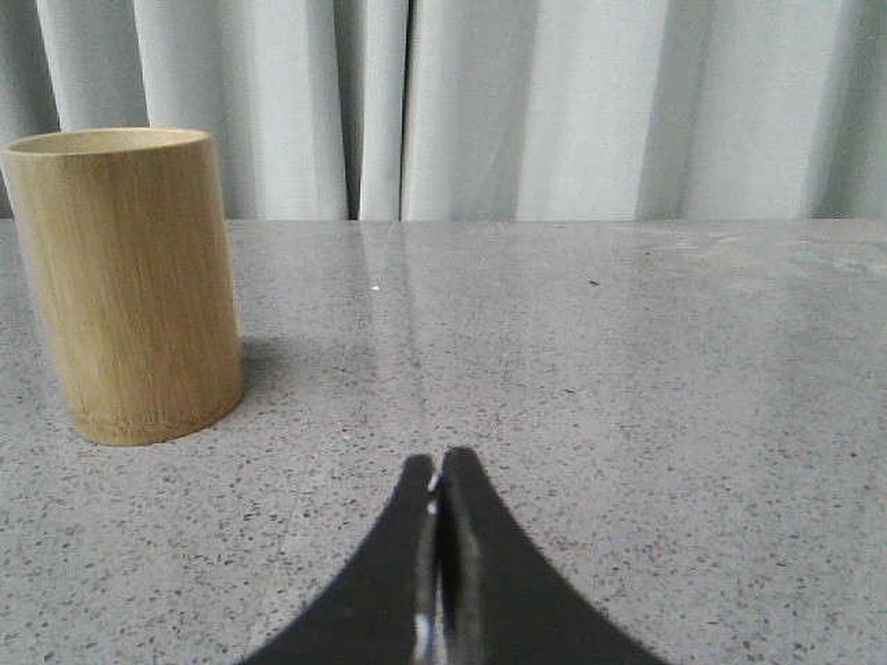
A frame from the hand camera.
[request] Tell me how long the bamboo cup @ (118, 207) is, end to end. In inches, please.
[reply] 5.8
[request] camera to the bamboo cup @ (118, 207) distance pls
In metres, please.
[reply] 0.264
